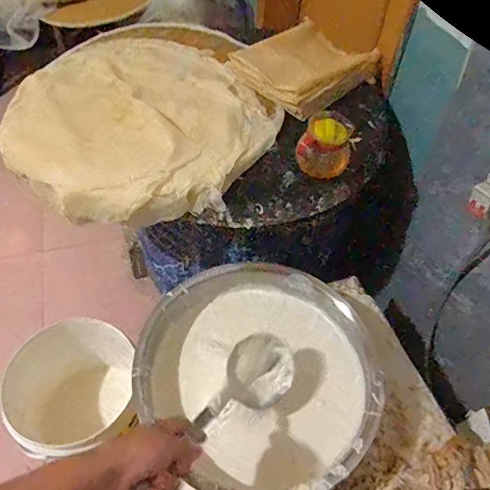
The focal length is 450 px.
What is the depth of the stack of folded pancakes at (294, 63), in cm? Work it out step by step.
Endpoints: (229, 59), (379, 53)
Actual size ≈ 33.0 cm
Apparent size = √((379 − 229)² + (59 − 53)²) = 150 px
Depth = focal length × actual size ÷ apparent size = 450 × 33.0 ÷ 150 = 99.0 cm
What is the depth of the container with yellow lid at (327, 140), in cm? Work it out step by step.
Endpoints: (325, 110), (325, 179)
Actual size ≈ 12.3 cm
Apparent size = 179 − 110 = 69 px
Depth = focal length × actual size ÷ apparent size = 450 × 12.3 ÷ 69 = 80.2 cm
